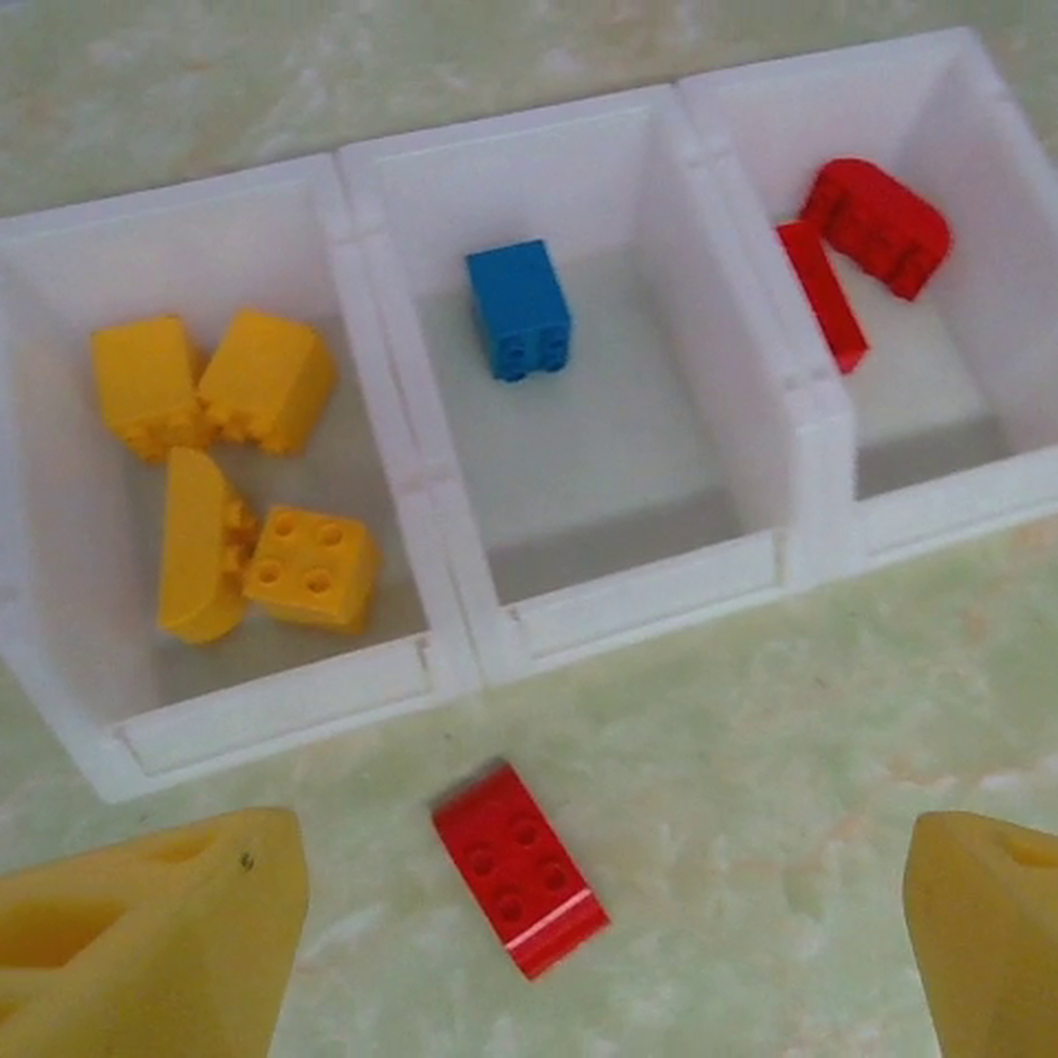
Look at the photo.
If the image were spun half a turn in its own plane, would the blue lego at (523, 314) lie to the right or left of the yellow-orange lego at (270, 380)?
A: right
B: left
Answer:
B
If this photo were cropped to just its left half, would most of the yellow-orange lego at (270, 380) survive the crop?
A: no
B: yes
Answer:
B
